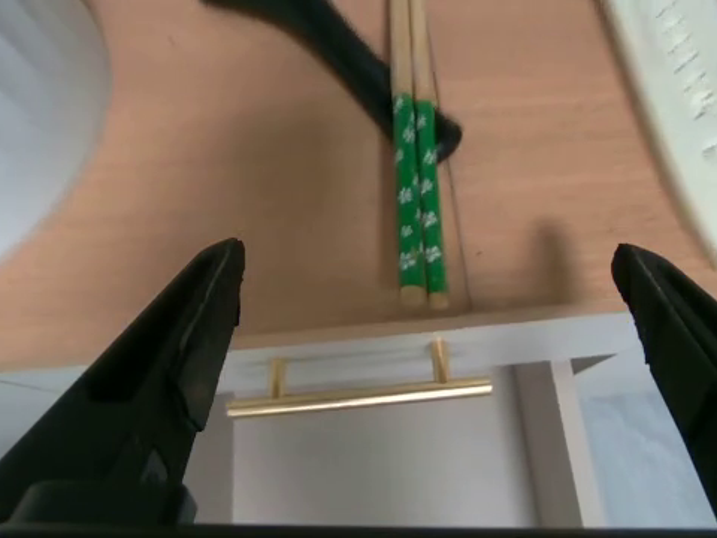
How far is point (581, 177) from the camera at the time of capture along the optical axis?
192 millimetres

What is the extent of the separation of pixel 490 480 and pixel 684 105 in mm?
416

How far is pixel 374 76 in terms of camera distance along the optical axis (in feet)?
0.631

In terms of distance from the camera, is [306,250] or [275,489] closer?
[306,250]

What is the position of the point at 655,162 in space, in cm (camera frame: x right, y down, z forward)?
(12.3, -4.4, 19.2)

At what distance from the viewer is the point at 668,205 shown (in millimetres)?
184

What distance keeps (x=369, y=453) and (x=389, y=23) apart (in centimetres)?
42.5

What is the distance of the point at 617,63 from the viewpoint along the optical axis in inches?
8.39

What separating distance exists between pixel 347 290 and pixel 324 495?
0.399m

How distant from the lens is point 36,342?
0.182 meters

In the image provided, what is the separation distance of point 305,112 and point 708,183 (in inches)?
6.52

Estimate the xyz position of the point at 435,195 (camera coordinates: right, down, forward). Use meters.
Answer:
(0.028, -0.027, 0.176)

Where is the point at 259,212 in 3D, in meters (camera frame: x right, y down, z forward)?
(-0.038, -0.022, 0.194)

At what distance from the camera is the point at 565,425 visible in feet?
1.272

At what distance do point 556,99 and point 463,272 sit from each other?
0.305 ft

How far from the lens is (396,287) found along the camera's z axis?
180 mm

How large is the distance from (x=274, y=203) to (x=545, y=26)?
0.508 feet

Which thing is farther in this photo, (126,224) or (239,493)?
(239,493)

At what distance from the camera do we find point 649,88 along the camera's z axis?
0.199 meters

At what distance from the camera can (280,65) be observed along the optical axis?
21.5 centimetres

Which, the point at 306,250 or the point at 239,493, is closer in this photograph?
the point at 306,250
